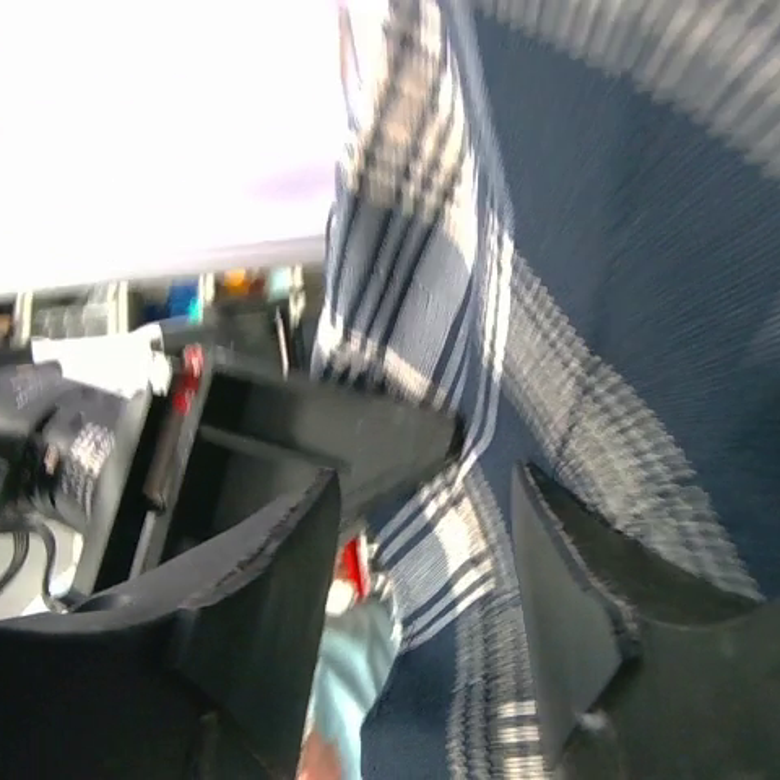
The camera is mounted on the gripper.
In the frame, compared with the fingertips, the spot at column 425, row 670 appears lower.
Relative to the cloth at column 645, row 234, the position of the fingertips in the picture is lower.
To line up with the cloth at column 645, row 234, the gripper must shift right.
